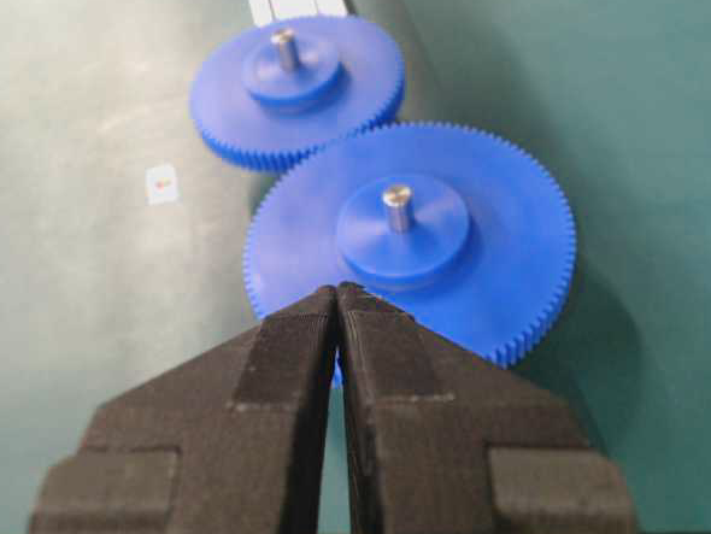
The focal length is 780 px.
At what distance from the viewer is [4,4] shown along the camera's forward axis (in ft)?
2.075

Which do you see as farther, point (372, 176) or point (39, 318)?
point (39, 318)

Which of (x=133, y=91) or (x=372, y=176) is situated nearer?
(x=372, y=176)

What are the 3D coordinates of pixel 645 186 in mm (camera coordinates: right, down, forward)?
(154, -43, 417)

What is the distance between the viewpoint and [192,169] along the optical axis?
48.1 centimetres

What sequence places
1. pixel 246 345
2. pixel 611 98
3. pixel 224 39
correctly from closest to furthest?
1. pixel 246 345
2. pixel 611 98
3. pixel 224 39

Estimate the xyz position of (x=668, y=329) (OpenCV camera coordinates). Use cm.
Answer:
(14.6, 2.9, 36.4)

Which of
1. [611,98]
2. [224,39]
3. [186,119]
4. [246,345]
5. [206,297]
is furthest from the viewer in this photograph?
[224,39]

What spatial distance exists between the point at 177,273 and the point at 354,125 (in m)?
0.127

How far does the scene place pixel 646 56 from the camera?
476 millimetres

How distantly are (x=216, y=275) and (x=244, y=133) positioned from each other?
7.8cm

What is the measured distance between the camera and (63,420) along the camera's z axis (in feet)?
1.272

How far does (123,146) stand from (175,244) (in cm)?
9.8

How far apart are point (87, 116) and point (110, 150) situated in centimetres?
4.2

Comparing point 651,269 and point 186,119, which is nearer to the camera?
point 651,269

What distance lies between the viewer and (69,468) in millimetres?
73

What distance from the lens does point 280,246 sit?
1.194 ft

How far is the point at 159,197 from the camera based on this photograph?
47.1 cm

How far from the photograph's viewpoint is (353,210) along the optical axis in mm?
358

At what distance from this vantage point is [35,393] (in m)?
0.400

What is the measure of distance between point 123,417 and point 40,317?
0.378m

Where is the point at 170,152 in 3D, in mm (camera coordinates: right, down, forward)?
(-116, -72, 494)

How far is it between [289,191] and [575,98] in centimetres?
19.2
